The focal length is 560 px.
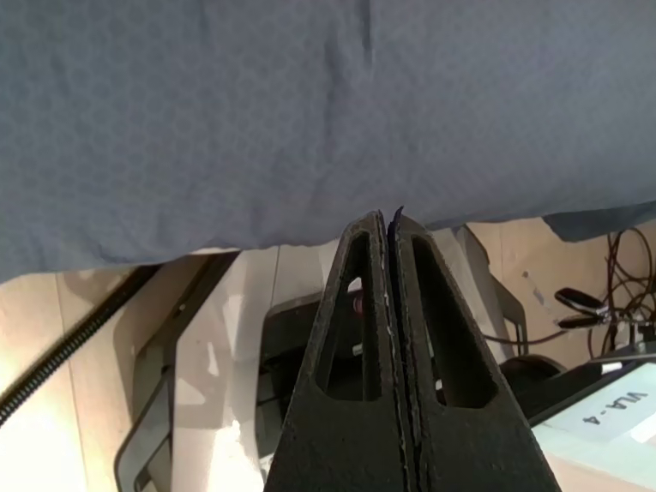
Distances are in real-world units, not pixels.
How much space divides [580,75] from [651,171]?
14.2 centimetres

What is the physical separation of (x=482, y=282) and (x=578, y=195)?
13.45 inches

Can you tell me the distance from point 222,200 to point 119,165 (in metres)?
0.053

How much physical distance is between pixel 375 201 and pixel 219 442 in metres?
0.364

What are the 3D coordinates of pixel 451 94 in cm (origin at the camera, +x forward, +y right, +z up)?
(27.8, 6.1, 7.5)

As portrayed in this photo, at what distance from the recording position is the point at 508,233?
41.26 inches

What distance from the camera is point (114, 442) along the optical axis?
29.41 inches

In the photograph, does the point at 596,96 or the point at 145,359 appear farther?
the point at 145,359

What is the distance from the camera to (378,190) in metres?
0.302

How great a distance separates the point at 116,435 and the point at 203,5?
68.6 centimetres

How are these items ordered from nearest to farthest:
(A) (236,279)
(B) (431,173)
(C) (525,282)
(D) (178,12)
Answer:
(D) (178,12) < (B) (431,173) < (A) (236,279) < (C) (525,282)

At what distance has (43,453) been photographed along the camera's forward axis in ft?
2.308

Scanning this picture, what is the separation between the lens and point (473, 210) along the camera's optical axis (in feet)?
1.218

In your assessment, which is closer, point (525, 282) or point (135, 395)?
point (135, 395)

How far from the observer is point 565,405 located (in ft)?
1.300

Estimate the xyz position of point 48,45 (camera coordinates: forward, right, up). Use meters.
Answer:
(0.186, -0.093, 0.067)

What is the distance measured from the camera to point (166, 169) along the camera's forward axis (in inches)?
8.90

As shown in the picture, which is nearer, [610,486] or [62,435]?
[610,486]

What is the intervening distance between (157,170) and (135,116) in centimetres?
2.5

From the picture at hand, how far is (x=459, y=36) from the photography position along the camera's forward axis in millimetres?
267

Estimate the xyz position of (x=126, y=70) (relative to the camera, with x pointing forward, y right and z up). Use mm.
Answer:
(199, -72, 63)

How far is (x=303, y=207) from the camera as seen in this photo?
0.296 m

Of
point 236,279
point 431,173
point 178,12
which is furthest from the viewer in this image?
point 236,279
